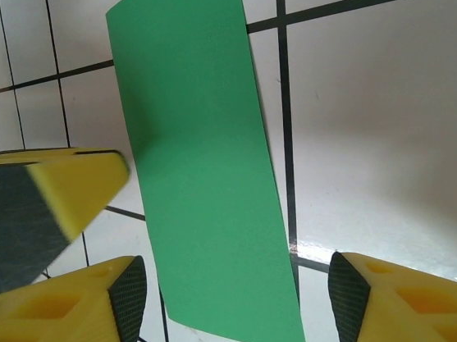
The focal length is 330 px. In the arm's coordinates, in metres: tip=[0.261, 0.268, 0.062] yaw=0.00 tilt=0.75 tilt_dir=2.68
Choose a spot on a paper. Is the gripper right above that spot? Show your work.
Paper: pixel (206, 189)
Spot straight below the gripper: (317, 219)
Offset right in the picture: about -0.061 m
Offset up in the picture: about 0.003 m
Picture right, in the arm's axes = (cos(yaw), sin(yaw)) = (cos(0.00), sin(0.00)) = (1.000, 0.000)
Picture up, in the arm's axes = (-sin(yaw), cos(yaw)) = (0.000, 1.000)
Move = offset right * picture right + offset up * picture up = -0.061 * (1.000, 0.000) + 0.003 * (0.000, 1.000) = (-0.061, 0.003) m
New position = tip + move = (0.261, 0.268) + (-0.061, 0.003) = (0.200, 0.271) m
Distance to move = sqrt((-0.061)^2 + 0.003^2) = 0.061 m
Lined up (within 0.02 m)? 0.061 >= 0.02, so no
